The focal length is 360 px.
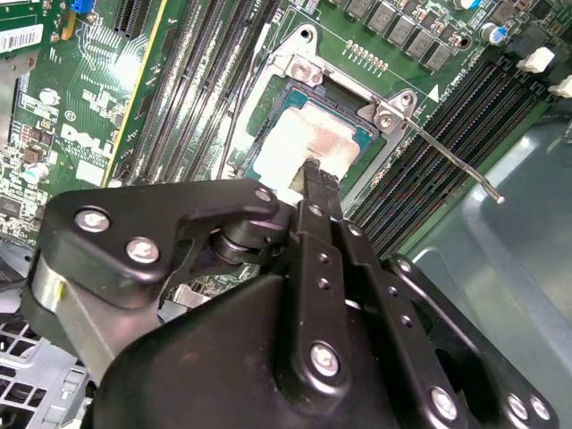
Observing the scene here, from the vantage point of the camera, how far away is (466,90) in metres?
0.16

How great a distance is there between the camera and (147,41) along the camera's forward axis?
0.15 metres

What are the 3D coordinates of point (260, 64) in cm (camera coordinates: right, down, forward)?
(-1.1, -6.6, 15.8)

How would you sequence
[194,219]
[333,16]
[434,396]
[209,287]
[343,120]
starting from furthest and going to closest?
[209,287], [343,120], [333,16], [194,219], [434,396]

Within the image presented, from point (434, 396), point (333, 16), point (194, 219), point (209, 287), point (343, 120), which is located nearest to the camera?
point (434, 396)

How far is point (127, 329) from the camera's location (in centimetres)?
6.6

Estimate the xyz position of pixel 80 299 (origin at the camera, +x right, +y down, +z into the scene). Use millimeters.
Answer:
(-39, 16, 67)

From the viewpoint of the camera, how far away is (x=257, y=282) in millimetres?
84

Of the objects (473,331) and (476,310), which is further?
(476,310)

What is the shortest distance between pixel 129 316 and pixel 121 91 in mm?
134

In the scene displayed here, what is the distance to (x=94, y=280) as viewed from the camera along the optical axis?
0.07 metres

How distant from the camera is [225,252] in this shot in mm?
111

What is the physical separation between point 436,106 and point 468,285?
0.09 meters

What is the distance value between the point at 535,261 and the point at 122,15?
7.81 inches

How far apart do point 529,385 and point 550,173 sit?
115 millimetres

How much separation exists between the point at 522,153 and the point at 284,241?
5.64 inches

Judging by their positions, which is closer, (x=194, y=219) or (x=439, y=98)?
(x=194, y=219)

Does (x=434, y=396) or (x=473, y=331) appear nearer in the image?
(x=434, y=396)

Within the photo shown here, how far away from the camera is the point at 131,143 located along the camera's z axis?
0.17m

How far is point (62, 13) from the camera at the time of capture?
0.13 meters

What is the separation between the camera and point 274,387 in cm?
6.2

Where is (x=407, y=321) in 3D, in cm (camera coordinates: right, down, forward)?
(2.9, 2.6, 8.4)

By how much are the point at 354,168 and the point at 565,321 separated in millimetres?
109
